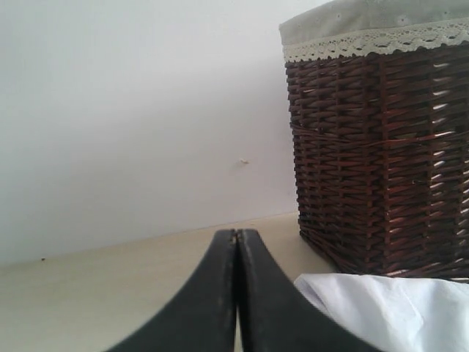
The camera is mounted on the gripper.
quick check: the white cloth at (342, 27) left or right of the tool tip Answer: The answer is right.
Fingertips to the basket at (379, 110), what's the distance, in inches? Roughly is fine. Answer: About 13in.
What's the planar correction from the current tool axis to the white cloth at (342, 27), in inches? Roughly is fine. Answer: Go 5in to the right and 3in up.
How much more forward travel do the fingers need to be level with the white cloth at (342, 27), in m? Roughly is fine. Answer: Close to 0.35m.
